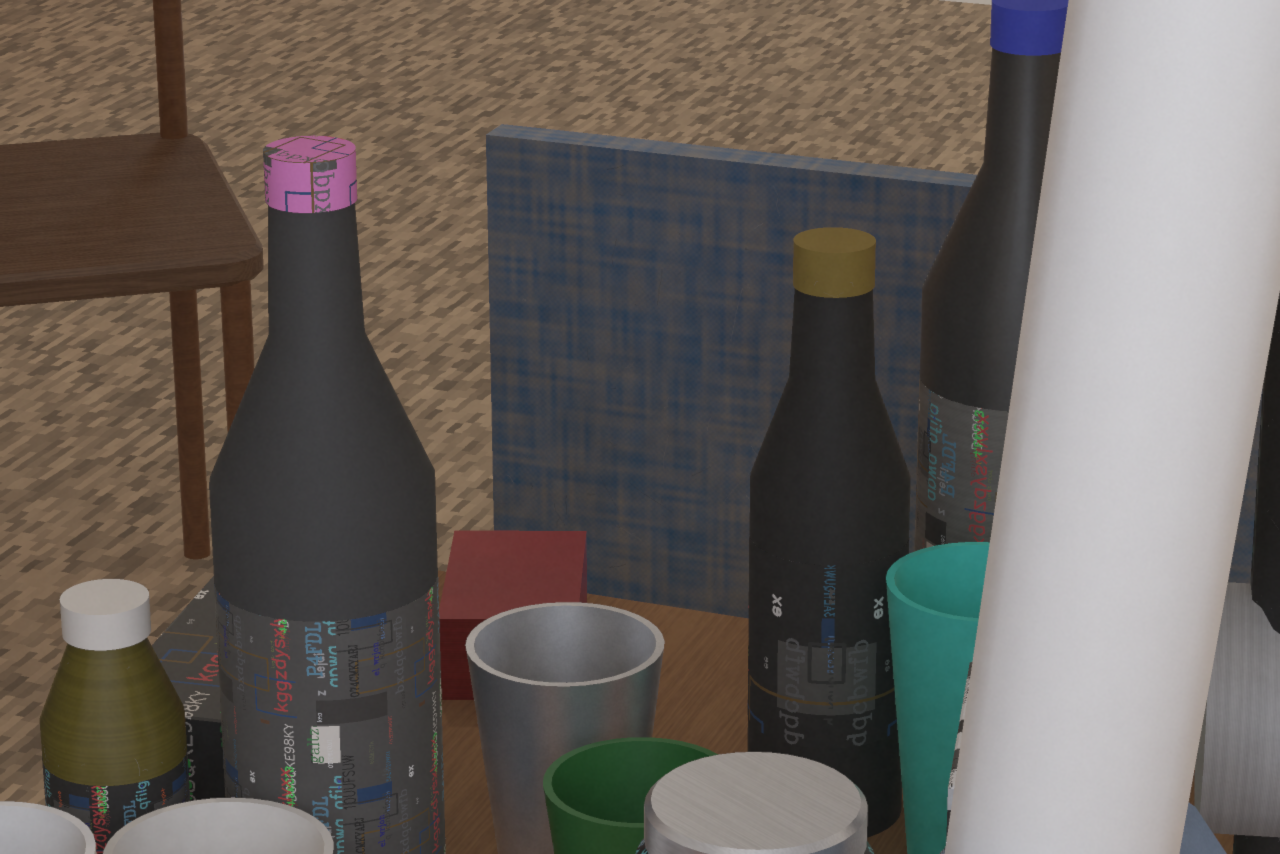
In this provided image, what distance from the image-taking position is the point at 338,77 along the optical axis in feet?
17.567

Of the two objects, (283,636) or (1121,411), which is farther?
(283,636)

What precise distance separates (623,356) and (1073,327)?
0.857m

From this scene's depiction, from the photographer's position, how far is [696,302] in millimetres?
1667

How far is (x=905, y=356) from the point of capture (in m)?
1.636

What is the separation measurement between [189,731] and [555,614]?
144mm

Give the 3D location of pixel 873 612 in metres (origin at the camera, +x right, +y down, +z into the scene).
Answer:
(0.087, 0.069, 1.266)

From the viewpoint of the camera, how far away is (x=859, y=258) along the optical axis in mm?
1230

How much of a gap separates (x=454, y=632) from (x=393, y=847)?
244mm

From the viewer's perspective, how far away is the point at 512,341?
1712mm

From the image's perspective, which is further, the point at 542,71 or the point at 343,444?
the point at 542,71

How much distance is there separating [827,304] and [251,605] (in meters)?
0.245

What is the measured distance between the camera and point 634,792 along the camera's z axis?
1.211 m

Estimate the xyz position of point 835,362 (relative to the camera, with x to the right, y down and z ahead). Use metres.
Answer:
(0.071, -0.023, 1.241)

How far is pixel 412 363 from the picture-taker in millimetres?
4146

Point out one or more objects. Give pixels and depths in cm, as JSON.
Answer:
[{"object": "bottle", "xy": [327, 544], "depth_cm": 111.6}]

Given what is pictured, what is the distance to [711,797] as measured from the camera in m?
1.002

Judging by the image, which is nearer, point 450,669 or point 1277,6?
point 1277,6
